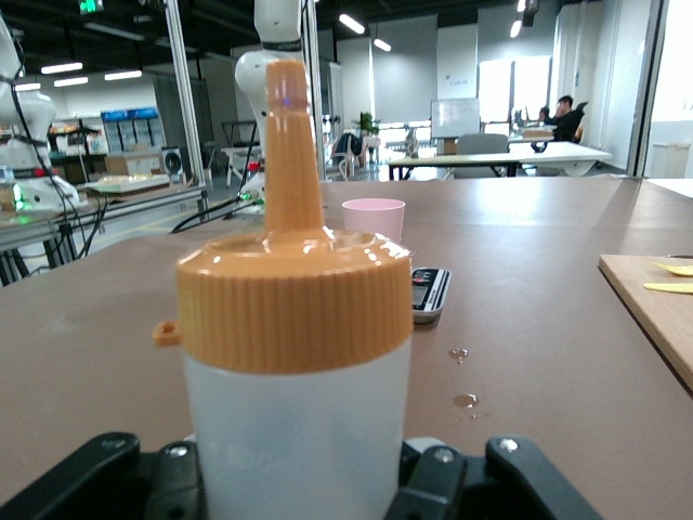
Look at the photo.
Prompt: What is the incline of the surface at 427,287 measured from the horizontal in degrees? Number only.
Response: 3

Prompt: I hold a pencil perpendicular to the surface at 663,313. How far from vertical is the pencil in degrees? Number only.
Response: 1

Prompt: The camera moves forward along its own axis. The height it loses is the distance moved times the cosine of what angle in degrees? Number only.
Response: 73

